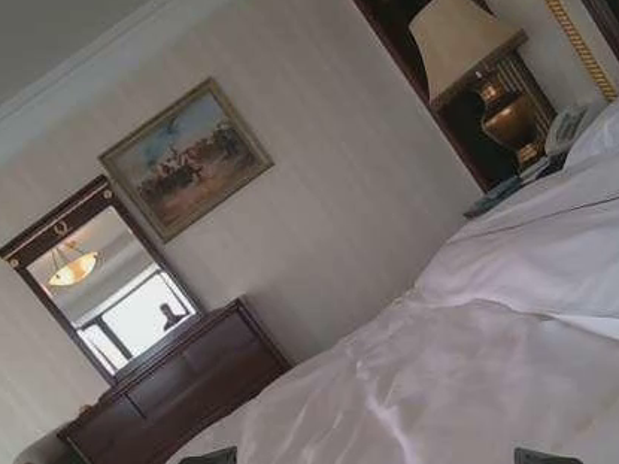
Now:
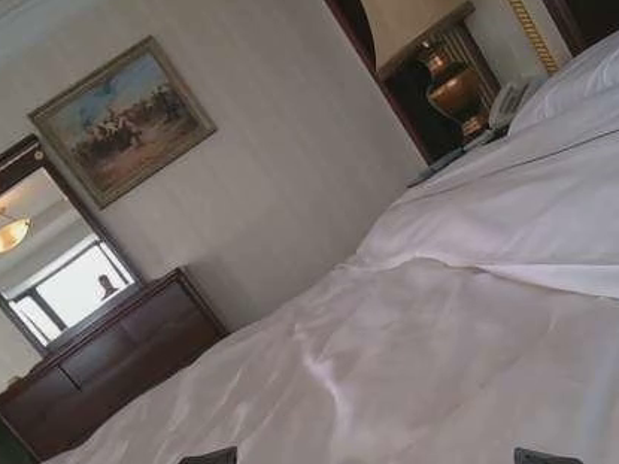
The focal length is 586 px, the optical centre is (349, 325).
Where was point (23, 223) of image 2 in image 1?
[91, 256]
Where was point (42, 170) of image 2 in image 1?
[111, 208]
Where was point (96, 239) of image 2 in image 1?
[158, 268]
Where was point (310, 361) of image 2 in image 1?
[376, 405]
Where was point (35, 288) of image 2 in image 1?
[101, 316]
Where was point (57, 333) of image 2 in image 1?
[123, 362]
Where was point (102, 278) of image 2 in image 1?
[163, 306]
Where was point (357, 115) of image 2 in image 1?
[410, 144]
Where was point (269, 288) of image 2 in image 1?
[325, 316]
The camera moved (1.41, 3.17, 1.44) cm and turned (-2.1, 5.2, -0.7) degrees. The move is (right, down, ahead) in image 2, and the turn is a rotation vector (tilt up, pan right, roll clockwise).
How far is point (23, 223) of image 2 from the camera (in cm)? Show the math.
In image 1: (91, 256)
Lens distortion: small
With the camera's turn undone = (91, 256) rotated by (2.1, -5.2, 0.7) degrees = (24, 227)
Shift in y = 227 − 223 = 4 px, too small to triangulate
Depth ≈ 310.5 cm
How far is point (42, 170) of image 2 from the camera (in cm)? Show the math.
In image 1: (111, 208)
Lens distortion: small
With the camera's turn undone = (111, 208) rotated by (2.1, -5.2, 0.7) degrees = (46, 177)
Shift in y = 177 − 170 = 7 px, too small to triangulate
Depth ≈ 309.2 cm
